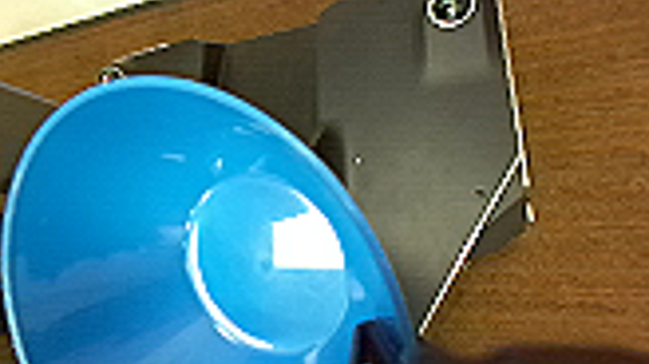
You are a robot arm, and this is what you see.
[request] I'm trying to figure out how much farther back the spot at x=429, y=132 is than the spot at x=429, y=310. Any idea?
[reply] The depth gap between the spot at x=429, y=310 and the farther spot at x=429, y=132 is 2.2 inches.
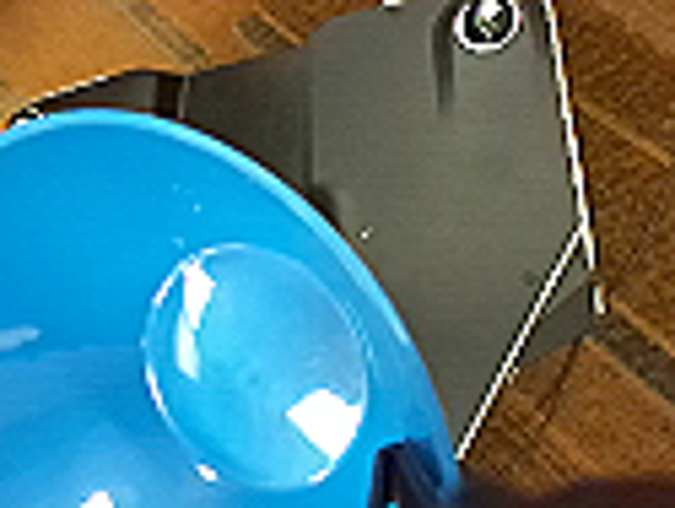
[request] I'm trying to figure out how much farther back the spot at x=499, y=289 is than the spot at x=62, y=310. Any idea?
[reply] The depth gap between the spot at x=62, y=310 and the farther spot at x=499, y=289 is 8.2 inches.
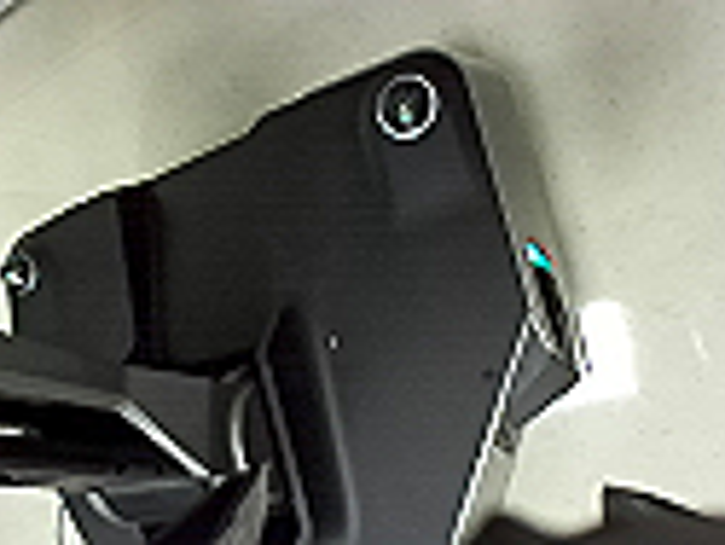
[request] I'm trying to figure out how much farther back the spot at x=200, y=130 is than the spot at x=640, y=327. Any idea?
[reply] The depth gap between the spot at x=640, y=327 and the farther spot at x=200, y=130 is 9.7 inches.
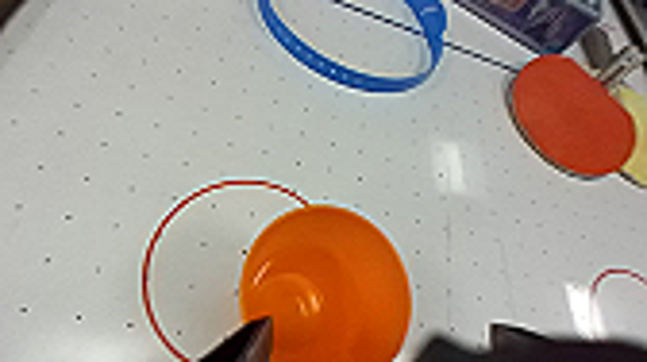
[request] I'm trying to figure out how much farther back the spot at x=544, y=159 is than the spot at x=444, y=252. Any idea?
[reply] The depth gap between the spot at x=444, y=252 and the farther spot at x=544, y=159 is 3.4 inches.
